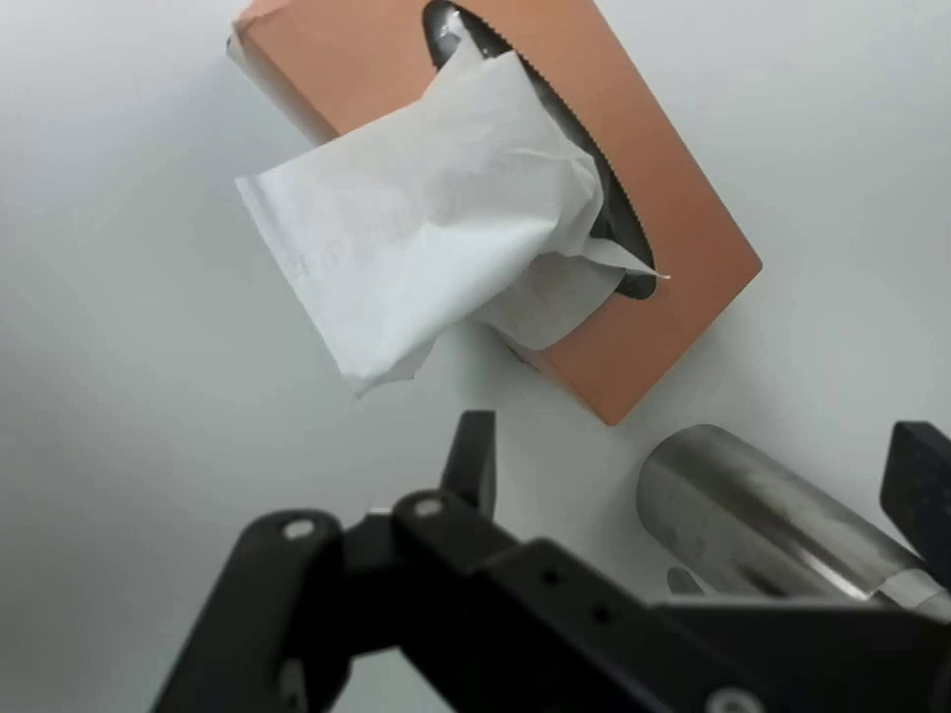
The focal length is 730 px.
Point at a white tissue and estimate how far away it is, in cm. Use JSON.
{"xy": [423, 219], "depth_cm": 23.1}
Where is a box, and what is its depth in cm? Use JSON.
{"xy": [336, 52], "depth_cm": 26.4}
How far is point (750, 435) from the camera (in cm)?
56.9
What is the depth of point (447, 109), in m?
0.220
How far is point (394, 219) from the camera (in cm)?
22.8
